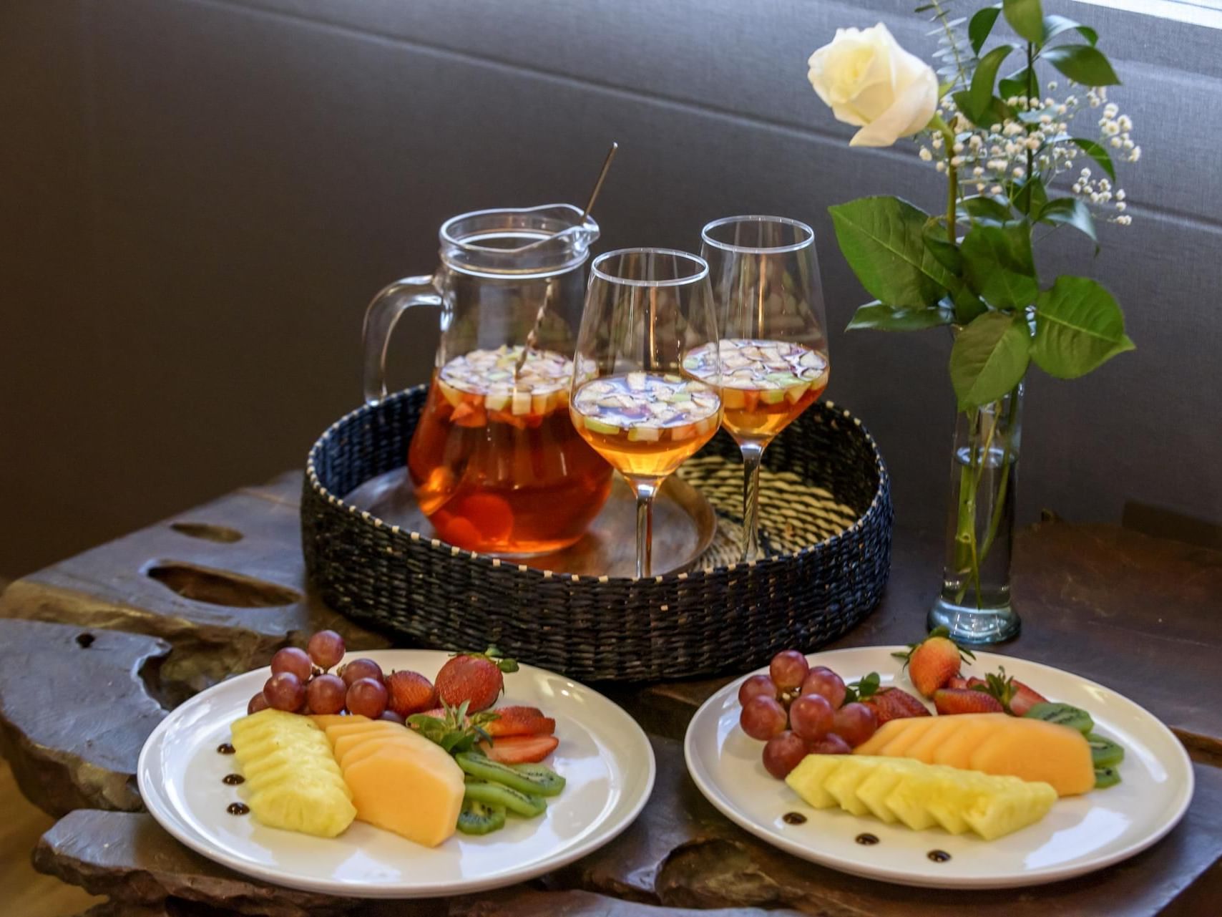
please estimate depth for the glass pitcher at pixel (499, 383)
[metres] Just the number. 1.50
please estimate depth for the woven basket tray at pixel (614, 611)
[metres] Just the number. 1.41
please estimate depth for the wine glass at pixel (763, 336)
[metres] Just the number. 1.45
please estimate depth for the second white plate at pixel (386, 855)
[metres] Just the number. 1.25
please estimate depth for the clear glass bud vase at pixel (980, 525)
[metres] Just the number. 1.46
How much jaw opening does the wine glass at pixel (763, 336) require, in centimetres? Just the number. 8
